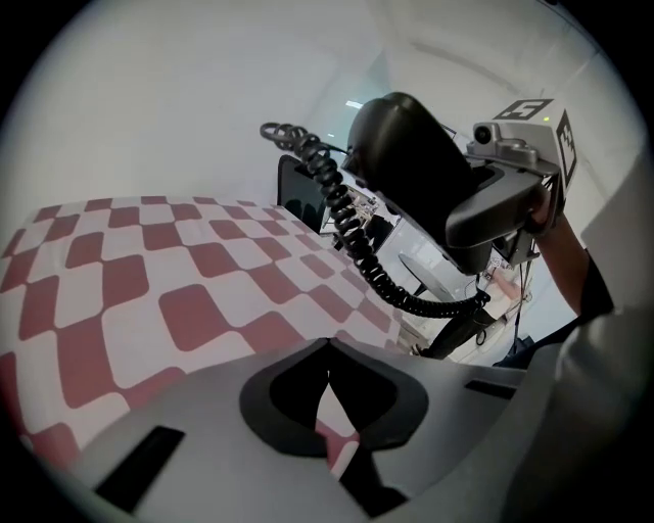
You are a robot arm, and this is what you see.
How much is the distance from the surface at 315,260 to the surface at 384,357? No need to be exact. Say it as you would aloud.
thirty-three centimetres
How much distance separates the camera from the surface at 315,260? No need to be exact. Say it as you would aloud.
thirty-nine centimetres
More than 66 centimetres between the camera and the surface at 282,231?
no
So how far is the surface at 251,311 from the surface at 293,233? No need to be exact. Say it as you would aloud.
thirty-one centimetres
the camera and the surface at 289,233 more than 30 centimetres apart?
yes
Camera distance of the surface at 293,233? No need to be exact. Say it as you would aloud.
forty-six centimetres
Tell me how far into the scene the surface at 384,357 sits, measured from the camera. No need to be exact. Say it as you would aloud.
eight centimetres
